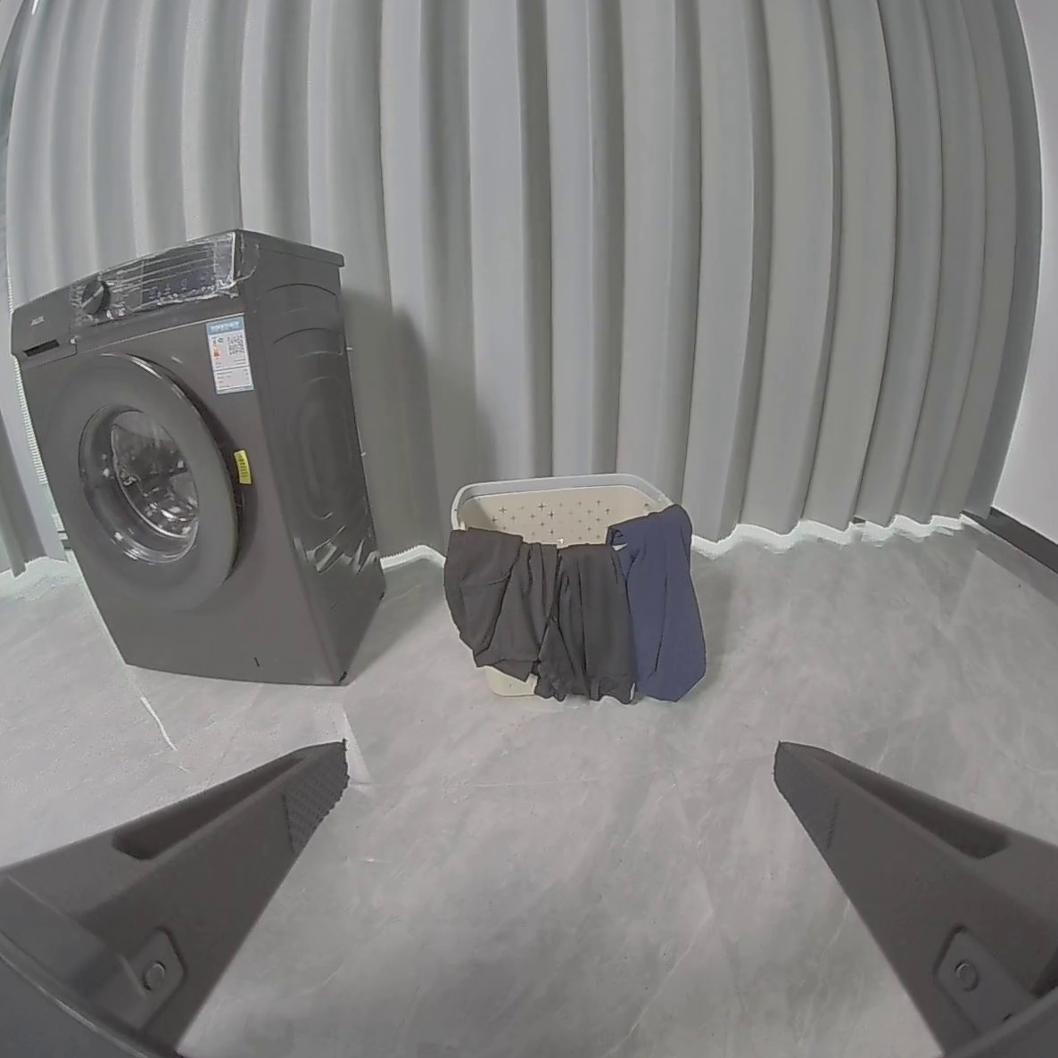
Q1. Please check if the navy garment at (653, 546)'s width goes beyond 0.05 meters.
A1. yes

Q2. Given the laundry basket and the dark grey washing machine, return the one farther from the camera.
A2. the laundry basket

